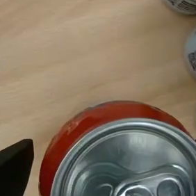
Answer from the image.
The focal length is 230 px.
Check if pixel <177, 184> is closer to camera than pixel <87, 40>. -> yep
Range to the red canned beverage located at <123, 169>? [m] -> ~0.071 m
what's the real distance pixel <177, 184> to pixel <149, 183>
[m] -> ~0.009 m
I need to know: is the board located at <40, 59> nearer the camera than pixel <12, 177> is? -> nope
